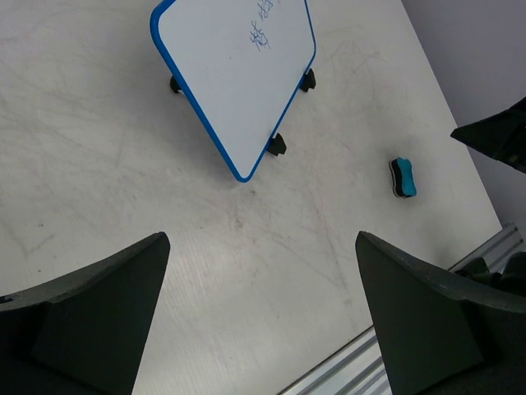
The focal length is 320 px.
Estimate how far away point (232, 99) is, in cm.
35.8
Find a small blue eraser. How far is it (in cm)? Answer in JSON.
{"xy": [403, 178], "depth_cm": 57.3}
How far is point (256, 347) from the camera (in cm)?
38.6
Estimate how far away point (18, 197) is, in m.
0.310
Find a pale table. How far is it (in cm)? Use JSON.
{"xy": [99, 164], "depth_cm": 35.1}
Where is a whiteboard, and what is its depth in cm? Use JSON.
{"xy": [234, 78], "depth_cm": 35.7}
